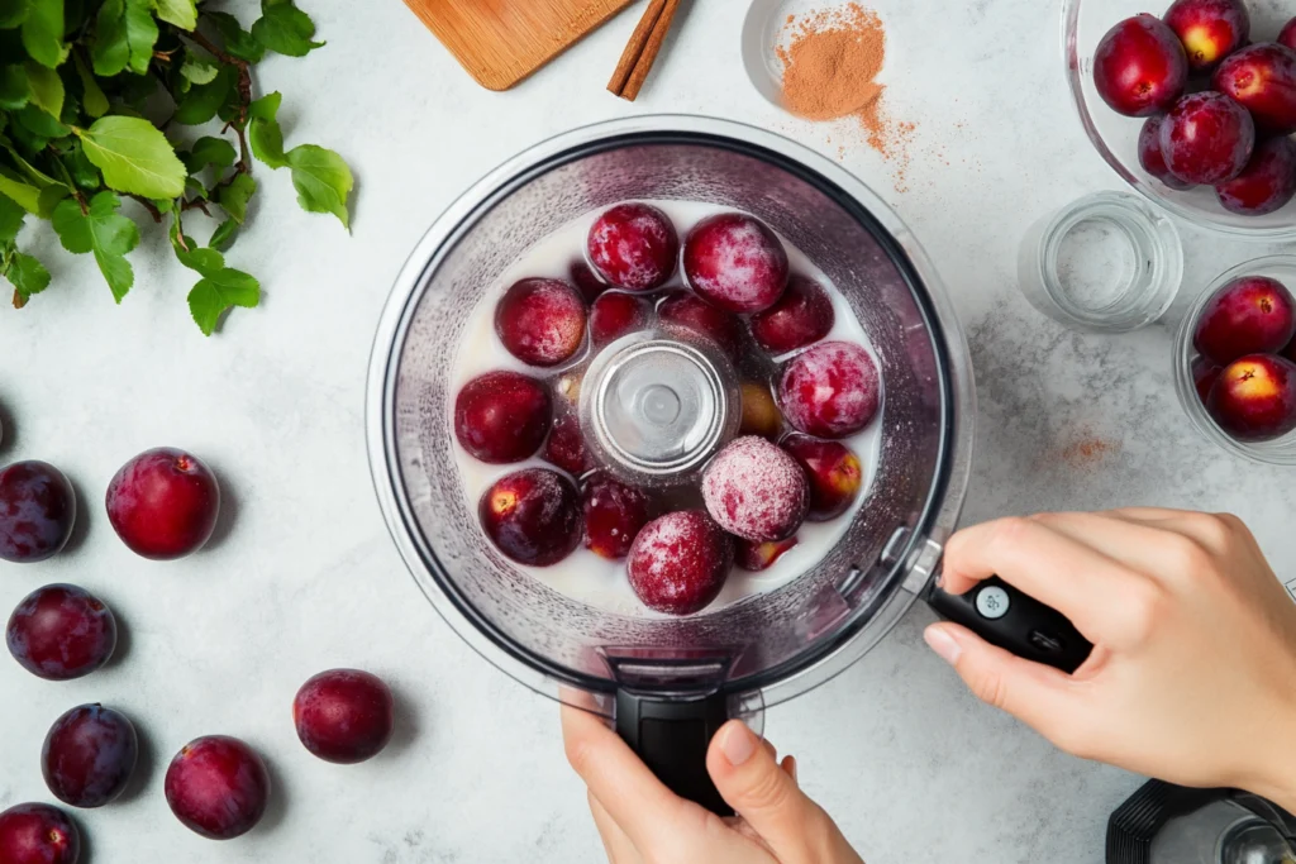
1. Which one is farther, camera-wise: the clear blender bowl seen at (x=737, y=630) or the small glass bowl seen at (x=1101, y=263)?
the small glass bowl
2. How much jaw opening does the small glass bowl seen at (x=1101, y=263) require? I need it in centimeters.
5.9 centimeters
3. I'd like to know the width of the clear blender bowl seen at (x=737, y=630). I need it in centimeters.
18.1 centimeters
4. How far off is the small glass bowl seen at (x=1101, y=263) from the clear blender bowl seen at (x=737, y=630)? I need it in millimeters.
197 millimeters
